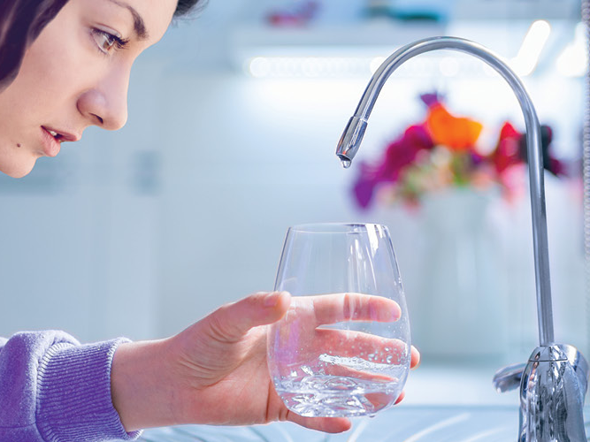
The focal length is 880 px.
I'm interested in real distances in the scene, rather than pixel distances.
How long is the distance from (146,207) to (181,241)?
0.45ft

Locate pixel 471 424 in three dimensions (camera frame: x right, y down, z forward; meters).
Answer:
(0.18, 0.21, 0.89)

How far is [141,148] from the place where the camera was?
8.05ft

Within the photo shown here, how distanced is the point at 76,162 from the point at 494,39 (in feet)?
3.84

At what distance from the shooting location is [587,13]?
1.36 m

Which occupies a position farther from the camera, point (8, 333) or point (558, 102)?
point (8, 333)

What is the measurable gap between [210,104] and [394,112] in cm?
51

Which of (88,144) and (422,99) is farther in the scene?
(88,144)

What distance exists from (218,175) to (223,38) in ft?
1.44

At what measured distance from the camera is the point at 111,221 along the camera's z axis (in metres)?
2.46

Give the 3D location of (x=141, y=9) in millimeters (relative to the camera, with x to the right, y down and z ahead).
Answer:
(-133, -185, 781)

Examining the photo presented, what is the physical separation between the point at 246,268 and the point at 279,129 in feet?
1.32

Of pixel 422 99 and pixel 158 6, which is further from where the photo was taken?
pixel 422 99

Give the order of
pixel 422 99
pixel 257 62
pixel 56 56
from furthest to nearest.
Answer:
pixel 257 62, pixel 422 99, pixel 56 56

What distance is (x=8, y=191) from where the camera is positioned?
2468mm

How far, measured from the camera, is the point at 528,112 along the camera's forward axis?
1.98ft

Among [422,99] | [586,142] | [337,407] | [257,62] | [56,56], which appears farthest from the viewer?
[257,62]

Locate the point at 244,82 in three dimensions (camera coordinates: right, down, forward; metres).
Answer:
(-0.14, -0.39, 2.50)

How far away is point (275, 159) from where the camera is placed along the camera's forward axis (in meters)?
2.49

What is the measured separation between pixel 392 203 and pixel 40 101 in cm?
105

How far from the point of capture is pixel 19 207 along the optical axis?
8.10ft

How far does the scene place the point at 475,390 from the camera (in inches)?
47.4

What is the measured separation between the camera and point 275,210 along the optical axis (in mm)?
2481
